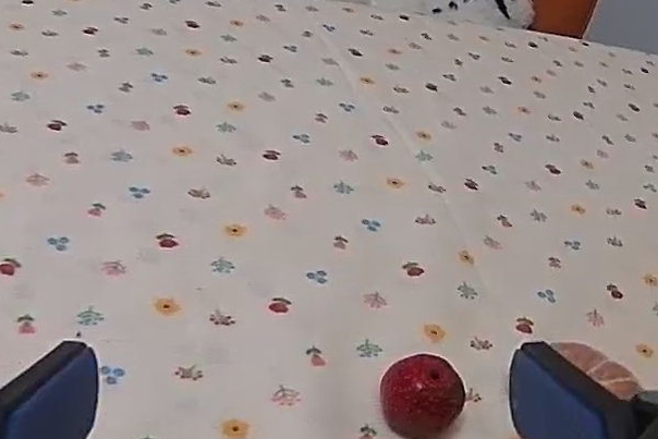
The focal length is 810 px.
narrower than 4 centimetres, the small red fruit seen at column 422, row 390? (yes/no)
yes
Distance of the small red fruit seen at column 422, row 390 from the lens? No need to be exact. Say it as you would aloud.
twenty-two centimetres
